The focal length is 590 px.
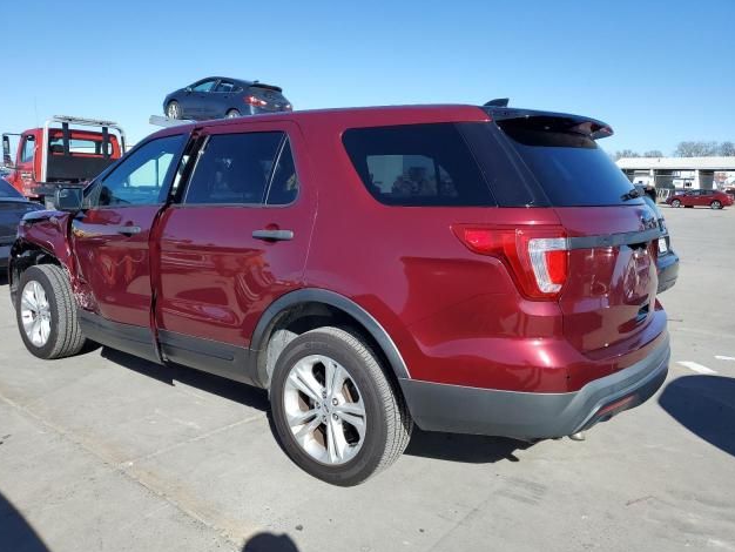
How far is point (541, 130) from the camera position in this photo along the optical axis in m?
2.84

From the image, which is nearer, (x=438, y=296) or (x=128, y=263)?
(x=438, y=296)

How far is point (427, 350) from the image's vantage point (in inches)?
102

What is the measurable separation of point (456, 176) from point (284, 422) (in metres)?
1.56

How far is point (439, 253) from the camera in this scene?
2.53 m

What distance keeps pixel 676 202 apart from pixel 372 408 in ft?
160

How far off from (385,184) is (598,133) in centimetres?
136

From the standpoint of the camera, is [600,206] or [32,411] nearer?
[600,206]

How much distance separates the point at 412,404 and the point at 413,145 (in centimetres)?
120

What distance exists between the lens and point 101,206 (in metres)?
4.33

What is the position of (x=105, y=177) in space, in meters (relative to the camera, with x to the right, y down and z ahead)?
(-1.98, -0.74, 4.46)

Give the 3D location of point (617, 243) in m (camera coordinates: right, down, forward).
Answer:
(1.10, -0.14, 2.63)

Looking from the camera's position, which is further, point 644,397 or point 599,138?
point 599,138

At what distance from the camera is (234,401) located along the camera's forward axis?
416 centimetres

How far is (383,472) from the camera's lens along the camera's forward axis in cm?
314

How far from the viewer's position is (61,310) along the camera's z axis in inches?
184

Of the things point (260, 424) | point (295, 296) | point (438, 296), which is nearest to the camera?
point (438, 296)

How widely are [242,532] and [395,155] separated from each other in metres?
1.85

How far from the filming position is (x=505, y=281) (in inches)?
94.7

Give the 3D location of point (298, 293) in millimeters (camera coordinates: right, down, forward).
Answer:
(-344, 85, 2971)

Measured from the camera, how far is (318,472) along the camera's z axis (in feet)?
9.96

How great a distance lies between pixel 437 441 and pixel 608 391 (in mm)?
1286

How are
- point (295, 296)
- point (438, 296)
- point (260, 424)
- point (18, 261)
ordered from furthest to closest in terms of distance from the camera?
point (18, 261)
point (260, 424)
point (295, 296)
point (438, 296)
